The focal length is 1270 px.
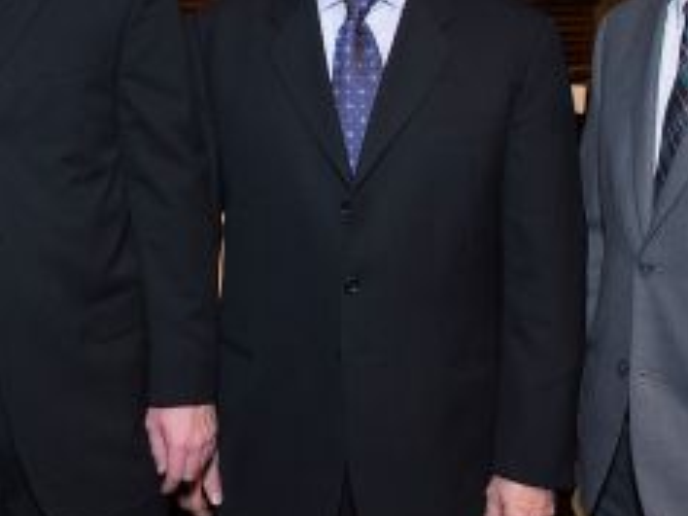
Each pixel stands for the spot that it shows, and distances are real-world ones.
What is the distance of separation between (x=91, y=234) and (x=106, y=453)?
1.20ft

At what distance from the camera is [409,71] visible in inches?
83.0

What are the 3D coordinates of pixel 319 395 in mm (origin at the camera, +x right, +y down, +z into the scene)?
(-44, 229, 2154)

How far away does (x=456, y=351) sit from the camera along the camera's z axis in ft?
7.09

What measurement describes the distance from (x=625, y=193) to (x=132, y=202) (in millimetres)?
806

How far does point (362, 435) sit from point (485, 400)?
0.72 feet

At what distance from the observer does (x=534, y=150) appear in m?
2.14

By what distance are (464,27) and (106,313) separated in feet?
2.50

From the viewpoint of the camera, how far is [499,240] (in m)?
2.19

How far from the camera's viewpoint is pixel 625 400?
2138mm

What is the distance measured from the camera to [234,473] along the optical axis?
7.35ft

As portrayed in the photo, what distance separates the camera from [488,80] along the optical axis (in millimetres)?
2121

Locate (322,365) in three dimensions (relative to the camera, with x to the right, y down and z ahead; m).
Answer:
(-0.04, 0.18, 2.15)

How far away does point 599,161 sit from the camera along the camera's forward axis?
2280mm

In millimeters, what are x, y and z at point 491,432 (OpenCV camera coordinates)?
(245, 296, 2230)

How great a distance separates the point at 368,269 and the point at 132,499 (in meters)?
0.55

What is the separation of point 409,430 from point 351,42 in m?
0.66

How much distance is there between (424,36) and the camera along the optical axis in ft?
6.96
